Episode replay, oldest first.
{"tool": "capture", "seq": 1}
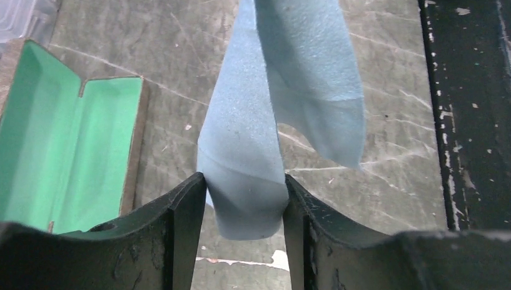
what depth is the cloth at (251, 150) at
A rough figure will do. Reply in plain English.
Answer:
It's roughly 4 in from the lens.
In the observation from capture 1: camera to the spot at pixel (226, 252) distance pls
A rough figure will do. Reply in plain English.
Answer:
I'd say 9 in.
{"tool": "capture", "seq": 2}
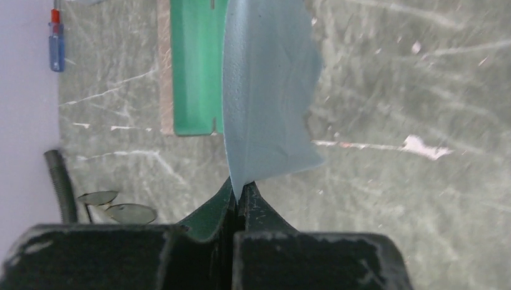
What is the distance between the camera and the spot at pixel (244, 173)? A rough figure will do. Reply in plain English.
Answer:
Maybe 5 in.
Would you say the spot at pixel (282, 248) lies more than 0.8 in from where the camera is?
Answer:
Yes
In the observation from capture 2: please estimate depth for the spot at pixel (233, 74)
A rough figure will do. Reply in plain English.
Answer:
5 in.
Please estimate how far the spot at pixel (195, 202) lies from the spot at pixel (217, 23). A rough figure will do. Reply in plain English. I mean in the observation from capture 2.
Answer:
About 9 in.
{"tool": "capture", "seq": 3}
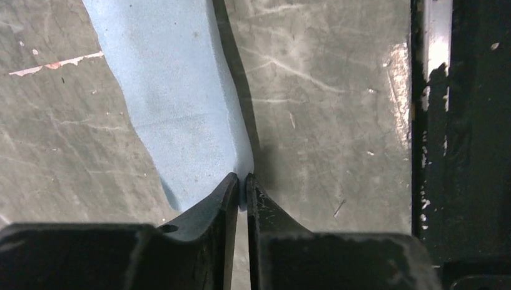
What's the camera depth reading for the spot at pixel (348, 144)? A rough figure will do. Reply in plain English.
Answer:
Its depth is about 5 in.
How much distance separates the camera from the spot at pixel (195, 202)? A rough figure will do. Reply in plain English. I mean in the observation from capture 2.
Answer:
The spot at pixel (195, 202) sits about 14 in away.
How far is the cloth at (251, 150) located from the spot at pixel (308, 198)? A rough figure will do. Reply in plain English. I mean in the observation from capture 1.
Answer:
It comes to 1 in.
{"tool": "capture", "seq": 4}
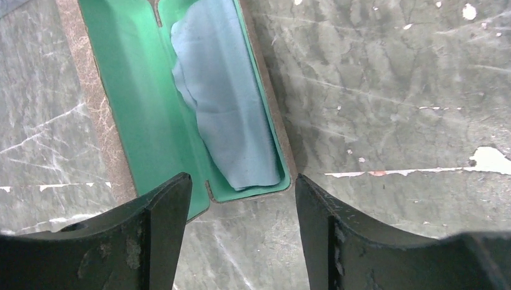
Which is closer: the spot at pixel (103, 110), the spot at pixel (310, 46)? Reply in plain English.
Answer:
I'd say the spot at pixel (103, 110).
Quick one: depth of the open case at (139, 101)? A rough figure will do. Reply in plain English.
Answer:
6 in from the camera.
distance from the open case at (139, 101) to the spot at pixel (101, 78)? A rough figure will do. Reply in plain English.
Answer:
That's roughly 1 in.
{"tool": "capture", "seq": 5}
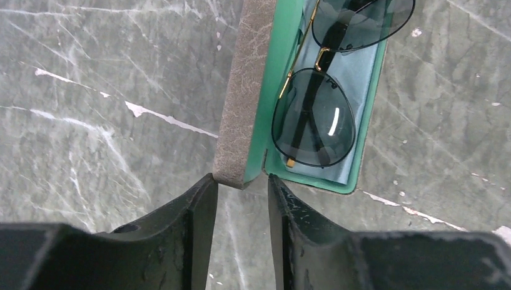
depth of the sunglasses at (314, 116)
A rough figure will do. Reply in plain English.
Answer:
Around 7 in.
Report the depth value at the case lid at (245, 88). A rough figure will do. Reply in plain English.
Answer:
The depth is 5 in.
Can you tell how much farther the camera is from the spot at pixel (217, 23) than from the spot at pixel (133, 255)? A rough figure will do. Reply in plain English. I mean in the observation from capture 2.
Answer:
Just about 11 in.
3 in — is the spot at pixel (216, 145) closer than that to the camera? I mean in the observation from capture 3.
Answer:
No
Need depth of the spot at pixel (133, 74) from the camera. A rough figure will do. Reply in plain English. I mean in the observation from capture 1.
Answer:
About 11 in from the camera.
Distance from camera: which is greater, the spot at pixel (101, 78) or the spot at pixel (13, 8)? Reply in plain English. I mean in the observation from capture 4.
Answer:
The spot at pixel (13, 8) is further away.
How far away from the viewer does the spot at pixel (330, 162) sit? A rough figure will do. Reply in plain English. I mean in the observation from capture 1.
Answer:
Estimated at 9 in.
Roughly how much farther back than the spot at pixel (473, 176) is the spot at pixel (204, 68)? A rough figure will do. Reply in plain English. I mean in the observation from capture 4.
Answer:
by 2 in
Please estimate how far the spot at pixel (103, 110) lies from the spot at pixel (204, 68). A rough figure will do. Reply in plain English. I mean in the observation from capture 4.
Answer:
Close to 3 in.
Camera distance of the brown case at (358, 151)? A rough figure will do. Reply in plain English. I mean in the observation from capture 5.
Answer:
Approximately 7 in.
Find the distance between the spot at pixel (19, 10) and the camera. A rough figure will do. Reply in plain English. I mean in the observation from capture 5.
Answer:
Looks like 11 in.
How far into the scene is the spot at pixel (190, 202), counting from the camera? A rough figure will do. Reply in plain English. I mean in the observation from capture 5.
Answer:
The depth is 4 in.
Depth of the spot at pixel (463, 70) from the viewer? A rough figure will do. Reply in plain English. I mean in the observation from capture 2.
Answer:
The spot at pixel (463, 70) sits about 8 in away.
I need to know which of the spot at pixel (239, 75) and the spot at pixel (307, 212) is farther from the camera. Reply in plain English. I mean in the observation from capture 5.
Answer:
My answer is the spot at pixel (239, 75).
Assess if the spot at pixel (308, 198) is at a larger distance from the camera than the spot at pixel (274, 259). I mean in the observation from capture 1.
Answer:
No
